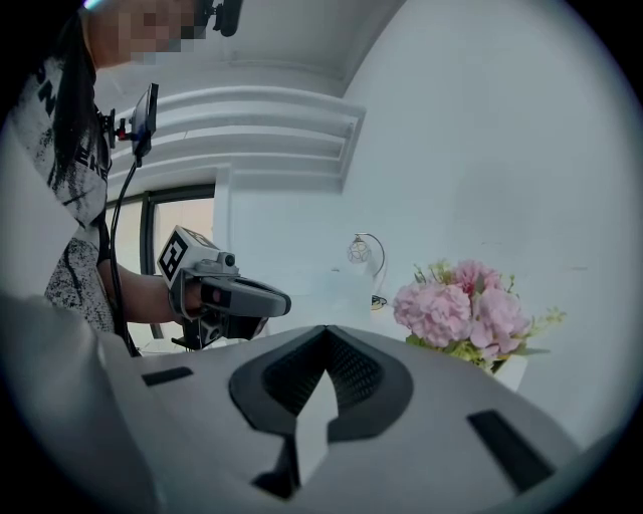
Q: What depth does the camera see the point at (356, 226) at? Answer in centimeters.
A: Maybe 109.8 cm.
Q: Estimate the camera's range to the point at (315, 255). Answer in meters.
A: Roughly 1.228 m from the viewpoint.
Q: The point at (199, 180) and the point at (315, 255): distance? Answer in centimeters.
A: Straight line: 128.4 cm.
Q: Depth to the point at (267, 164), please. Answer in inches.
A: 44.6 in, roughly.
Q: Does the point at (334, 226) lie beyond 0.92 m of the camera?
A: Yes
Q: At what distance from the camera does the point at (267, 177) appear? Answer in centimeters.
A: Roughly 113.3 cm from the viewpoint.
